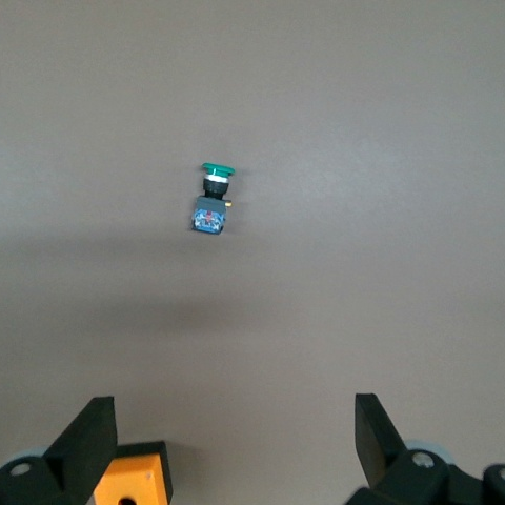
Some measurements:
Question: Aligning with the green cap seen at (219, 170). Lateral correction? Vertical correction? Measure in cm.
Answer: 3.5 to the left, 11.8 up

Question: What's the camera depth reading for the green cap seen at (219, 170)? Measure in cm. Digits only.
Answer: 45.9

